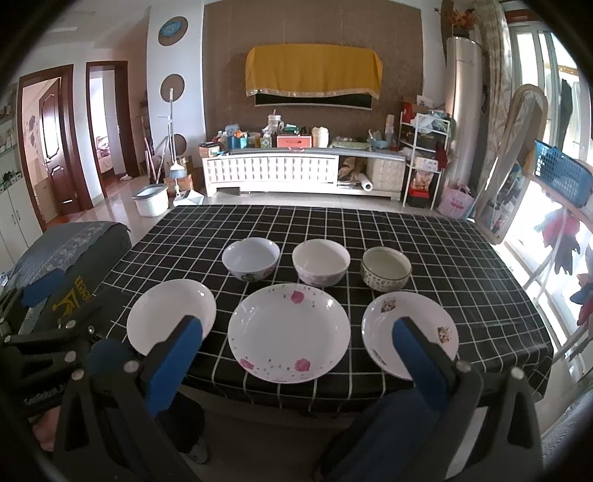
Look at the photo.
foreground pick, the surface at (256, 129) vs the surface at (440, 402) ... surface at (440, 402)
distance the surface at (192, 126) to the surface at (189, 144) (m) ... 0.19
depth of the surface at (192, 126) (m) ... 1.86
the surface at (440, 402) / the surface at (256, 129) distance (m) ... 2.24
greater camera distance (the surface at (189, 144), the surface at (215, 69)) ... surface at (189, 144)
